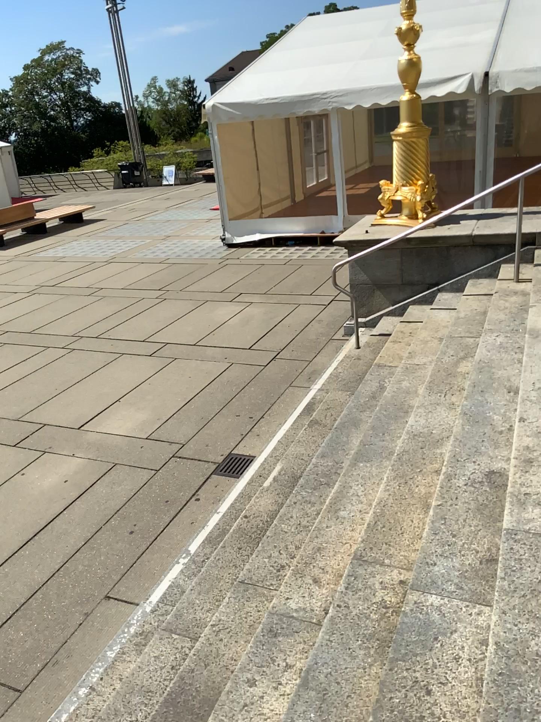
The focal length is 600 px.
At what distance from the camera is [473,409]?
134 inches

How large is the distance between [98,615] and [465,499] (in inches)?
82.4

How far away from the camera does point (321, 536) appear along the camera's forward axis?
296 centimetres

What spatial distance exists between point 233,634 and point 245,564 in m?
0.53

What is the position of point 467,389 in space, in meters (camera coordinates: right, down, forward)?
(1.24, 0.23, 3.73)

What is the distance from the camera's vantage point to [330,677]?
203 cm

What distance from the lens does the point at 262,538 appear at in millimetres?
3254

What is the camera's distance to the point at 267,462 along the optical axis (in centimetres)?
427

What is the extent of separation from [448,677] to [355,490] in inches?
56.3

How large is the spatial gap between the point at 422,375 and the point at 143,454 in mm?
2362

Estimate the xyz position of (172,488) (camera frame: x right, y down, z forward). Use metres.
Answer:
(-0.72, 1.00, 4.44)

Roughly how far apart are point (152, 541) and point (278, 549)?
45.4 inches

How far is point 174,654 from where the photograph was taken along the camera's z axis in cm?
264

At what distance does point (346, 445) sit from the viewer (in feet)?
12.6

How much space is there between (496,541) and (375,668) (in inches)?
26.1

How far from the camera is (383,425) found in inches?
151

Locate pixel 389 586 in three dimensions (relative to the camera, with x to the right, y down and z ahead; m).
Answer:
(0.47, 0.92, 2.37)

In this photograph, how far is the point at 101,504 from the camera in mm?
4336
